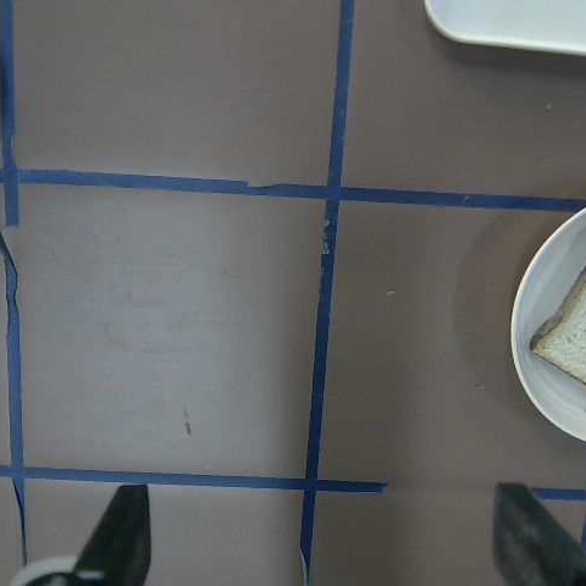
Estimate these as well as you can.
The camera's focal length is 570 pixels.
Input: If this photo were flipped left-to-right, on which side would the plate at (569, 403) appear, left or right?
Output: left
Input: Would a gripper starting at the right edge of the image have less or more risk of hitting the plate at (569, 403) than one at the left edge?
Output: more
